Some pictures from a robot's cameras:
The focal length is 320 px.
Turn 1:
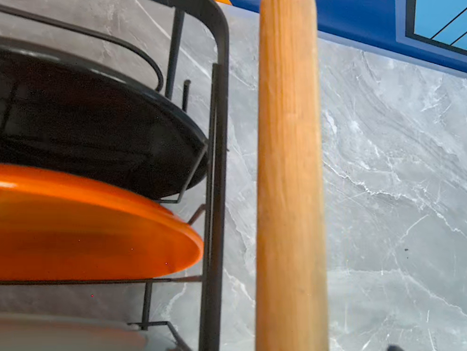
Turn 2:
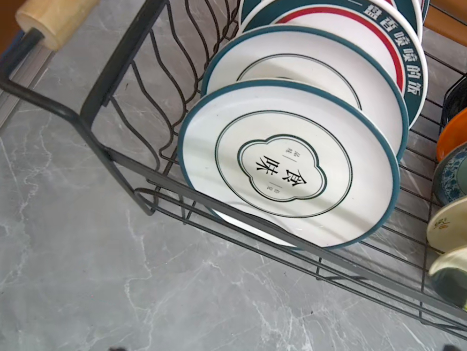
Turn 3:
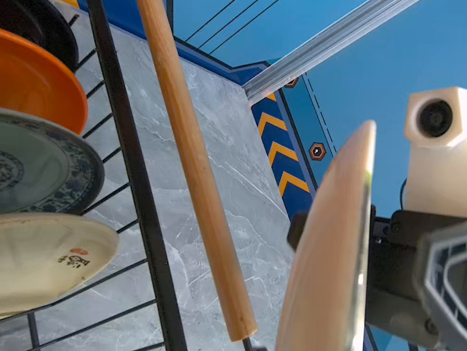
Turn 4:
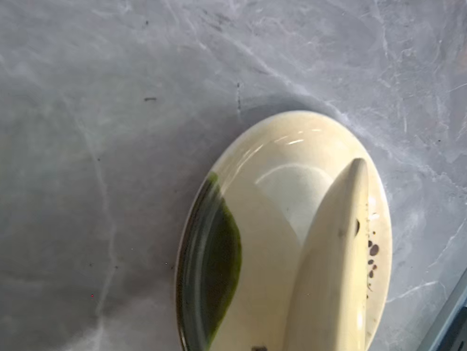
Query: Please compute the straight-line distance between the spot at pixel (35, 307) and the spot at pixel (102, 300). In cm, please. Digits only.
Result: 2.1
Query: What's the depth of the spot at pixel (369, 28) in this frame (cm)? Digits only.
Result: 22.4
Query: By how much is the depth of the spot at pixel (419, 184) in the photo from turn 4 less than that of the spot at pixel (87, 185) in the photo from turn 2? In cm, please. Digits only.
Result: 7.4
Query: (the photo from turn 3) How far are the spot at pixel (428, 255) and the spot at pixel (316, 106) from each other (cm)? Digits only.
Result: 73.0
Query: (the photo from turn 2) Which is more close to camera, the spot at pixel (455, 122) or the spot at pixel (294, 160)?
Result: spot at pixel (294, 160)
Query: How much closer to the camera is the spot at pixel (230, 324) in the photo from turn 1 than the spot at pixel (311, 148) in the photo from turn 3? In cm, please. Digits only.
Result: 53.9
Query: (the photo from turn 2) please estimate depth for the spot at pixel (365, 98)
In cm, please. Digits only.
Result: 22.9
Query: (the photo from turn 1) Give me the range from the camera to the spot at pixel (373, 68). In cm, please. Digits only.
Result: 37.1
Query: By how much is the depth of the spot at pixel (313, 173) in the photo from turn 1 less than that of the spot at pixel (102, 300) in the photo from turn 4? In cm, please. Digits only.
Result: 5.1
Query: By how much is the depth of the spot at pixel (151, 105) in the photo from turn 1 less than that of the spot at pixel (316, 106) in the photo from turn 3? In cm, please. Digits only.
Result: 65.3
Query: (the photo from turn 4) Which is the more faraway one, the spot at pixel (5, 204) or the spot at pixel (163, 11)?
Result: spot at pixel (163, 11)
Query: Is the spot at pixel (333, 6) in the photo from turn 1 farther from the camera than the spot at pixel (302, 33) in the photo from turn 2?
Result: Yep.
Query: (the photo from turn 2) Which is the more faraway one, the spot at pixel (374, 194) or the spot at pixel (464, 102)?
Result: spot at pixel (464, 102)
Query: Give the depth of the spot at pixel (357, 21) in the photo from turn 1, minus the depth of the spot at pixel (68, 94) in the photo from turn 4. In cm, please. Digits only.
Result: 24.3
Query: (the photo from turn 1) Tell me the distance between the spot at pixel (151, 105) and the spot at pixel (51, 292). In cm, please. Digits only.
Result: 16.5
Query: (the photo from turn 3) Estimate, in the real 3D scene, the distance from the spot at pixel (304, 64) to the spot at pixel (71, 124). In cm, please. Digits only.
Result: 64.6
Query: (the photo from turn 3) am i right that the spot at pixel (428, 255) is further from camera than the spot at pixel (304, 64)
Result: Nope.
